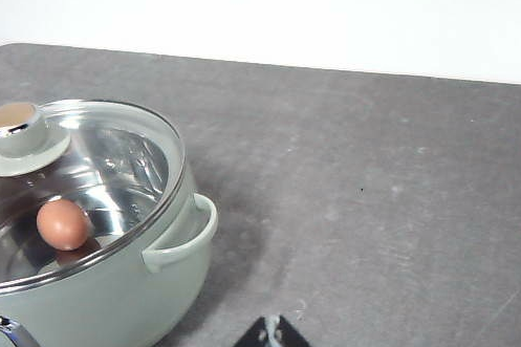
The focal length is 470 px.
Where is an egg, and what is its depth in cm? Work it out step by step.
Position in the image: (62, 224)
Edge pixels: (44, 205), (83, 244)
Apparent span = √((83 − 44)² + (244 − 205)²) = 55 px
Actual span ≈ 4.7 cm
Depth = focal length × actual span ÷ apparent span = 470 × 4.7 ÷ 55 = 40.2 cm
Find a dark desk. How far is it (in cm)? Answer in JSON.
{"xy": [431, 197], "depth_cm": 53.2}
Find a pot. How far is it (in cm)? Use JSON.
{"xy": [86, 303], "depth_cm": 32.9}
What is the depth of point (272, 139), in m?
0.640
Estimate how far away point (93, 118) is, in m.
0.447
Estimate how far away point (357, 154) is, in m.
0.601
